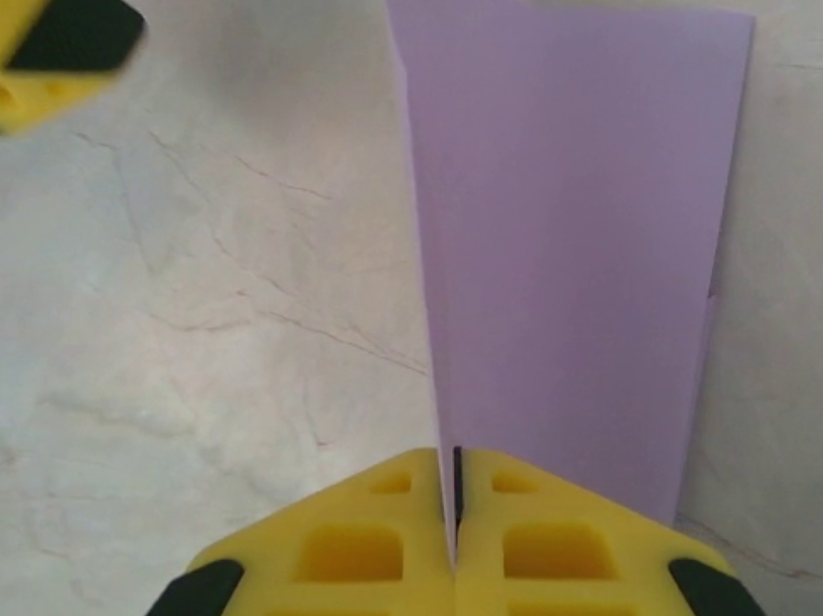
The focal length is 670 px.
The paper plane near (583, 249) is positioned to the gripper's right.
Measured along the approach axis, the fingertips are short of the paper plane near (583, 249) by 54 mm.
